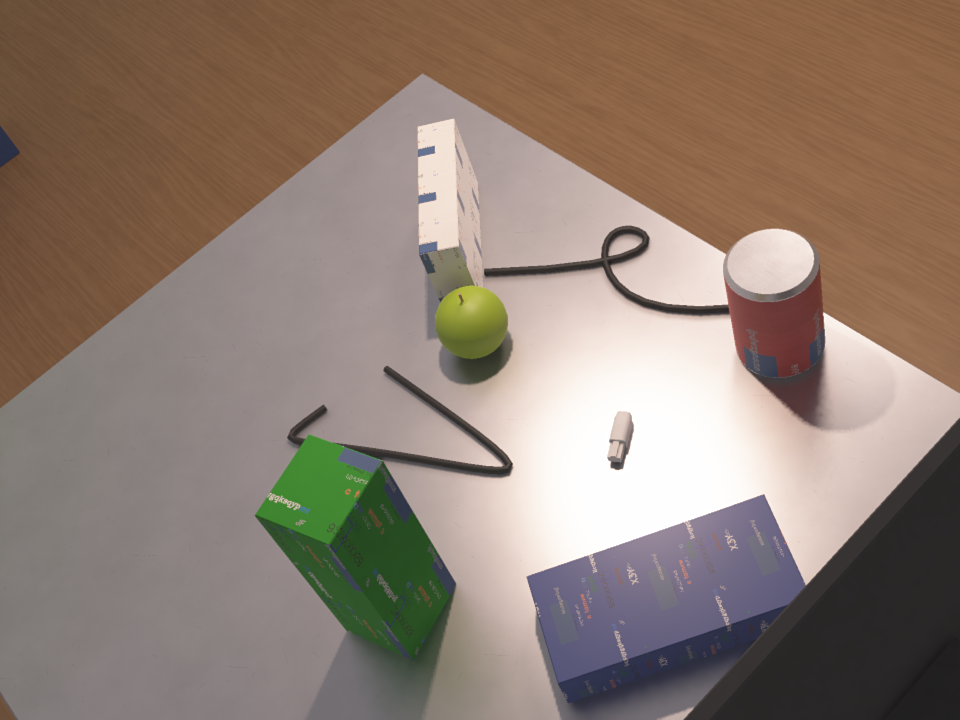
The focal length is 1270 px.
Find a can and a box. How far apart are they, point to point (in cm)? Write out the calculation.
Can: pixel (775, 302), depth ~ 97.0 cm
Box: pixel (665, 598), depth ~ 92.2 cm
Difference in the image plane ~ 23.6 cm
Depth difference = 97.0 - 92.2 = 4.8 cm
Straight-line distance = sqrt(difference in the image plane**2 + depth difference**2) = sqrt(23.6**2 + 4.8**2) = 24.1 cm
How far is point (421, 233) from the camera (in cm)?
113.3
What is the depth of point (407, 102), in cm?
138.7
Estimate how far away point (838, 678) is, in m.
0.513
